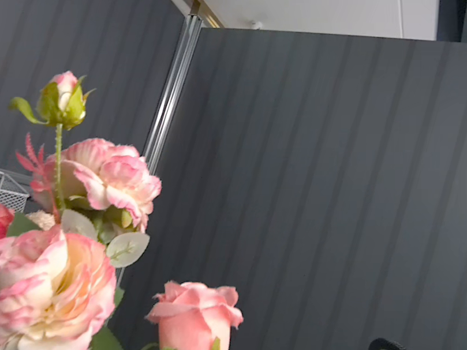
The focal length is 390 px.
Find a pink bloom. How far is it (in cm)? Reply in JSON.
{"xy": [194, 313], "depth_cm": 23.4}
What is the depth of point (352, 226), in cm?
72.5
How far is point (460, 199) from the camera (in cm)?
65.0
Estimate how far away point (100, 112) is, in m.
0.836
